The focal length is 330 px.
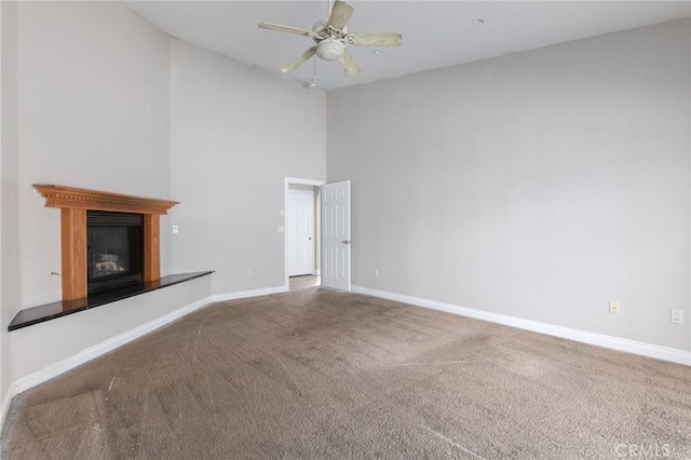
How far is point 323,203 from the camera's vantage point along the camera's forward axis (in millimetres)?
6391

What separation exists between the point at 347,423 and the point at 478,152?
368cm

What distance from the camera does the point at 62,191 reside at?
271cm

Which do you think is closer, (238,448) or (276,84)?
(238,448)

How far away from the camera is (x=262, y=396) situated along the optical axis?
242 cm

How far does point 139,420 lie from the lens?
7.03ft

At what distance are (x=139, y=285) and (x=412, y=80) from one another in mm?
4664

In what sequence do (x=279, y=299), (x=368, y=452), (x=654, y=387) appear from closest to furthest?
(x=368, y=452) < (x=654, y=387) < (x=279, y=299)

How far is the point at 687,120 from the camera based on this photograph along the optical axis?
10.1 ft

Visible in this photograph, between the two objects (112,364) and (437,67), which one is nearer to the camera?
(112,364)

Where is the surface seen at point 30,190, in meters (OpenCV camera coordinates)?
(-2.54, -0.32, 2.64)

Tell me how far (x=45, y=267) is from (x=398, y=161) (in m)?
4.44

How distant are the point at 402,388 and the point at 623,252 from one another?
2757 millimetres

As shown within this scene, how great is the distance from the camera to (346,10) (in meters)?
2.42

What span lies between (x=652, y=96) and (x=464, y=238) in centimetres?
237

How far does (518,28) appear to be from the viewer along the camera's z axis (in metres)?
3.53

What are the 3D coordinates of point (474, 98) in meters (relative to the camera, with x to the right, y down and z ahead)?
(1.74, -1.77, 4.40)

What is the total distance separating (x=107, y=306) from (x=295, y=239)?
15.8 ft

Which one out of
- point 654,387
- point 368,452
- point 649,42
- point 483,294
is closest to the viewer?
point 368,452

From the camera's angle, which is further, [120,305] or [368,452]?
[120,305]

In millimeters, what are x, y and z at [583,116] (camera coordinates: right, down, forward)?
(2604, -1246, 3578)

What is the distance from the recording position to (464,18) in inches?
137

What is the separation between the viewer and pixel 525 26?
137 inches
